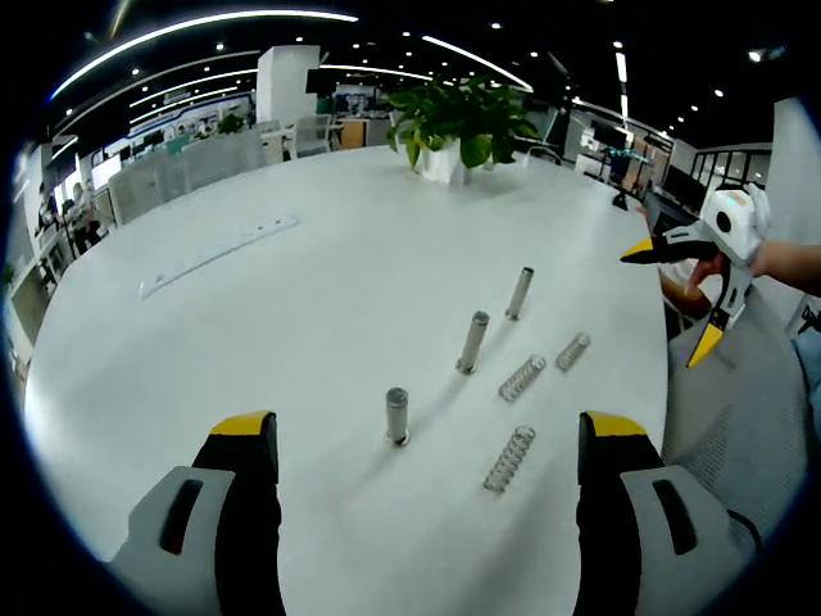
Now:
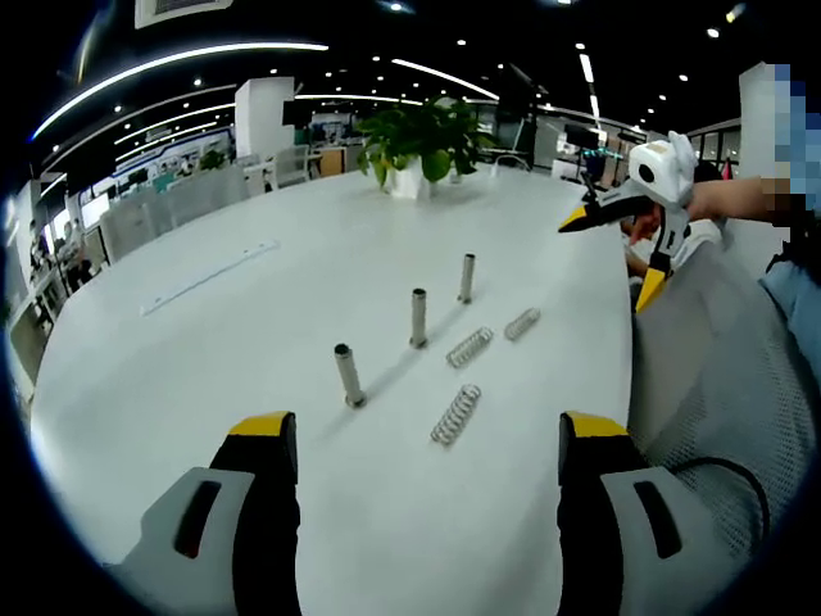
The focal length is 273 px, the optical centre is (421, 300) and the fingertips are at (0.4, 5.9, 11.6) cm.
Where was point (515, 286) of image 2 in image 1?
[563, 304]
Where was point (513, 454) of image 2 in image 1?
[562, 502]
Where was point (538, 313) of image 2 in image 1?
[587, 339]
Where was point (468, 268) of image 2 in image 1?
[524, 284]
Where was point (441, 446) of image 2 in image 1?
[494, 494]
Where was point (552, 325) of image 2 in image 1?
[601, 354]
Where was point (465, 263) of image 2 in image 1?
[521, 277]
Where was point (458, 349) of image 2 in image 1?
[512, 381]
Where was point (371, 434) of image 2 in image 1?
[416, 476]
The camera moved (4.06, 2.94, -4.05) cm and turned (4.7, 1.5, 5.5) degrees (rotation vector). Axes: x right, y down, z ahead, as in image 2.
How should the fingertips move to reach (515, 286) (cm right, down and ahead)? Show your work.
In image 1: (563, 304)
Lens distortion: too large to triangulate
Depth ≈ 34.4 cm
Right of the camera ≈ 12.3 cm
Down from the camera ≈ -1.7 cm
Offset = (right, down, depth) − fingertips = (12.3, -1.7, 34.4) − (0.4, 5.9, 11.6) = (11.9, -7.6, 22.8) cm
Between the fingers? no
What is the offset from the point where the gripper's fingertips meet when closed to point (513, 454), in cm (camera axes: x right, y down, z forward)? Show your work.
In image 1: (562, 502)
Lens distortion: too large to triangulate
Depth ≈ 16.0 cm
Right of the camera ≈ 6.5 cm
Down from the camera ≈ 10.8 cm
Offset = (right, down, depth) − fingertips = (6.5, 10.8, 16.0) − (0.4, 5.9, 11.6) = (6.1, 4.9, 4.4) cm
Between the fingers? no
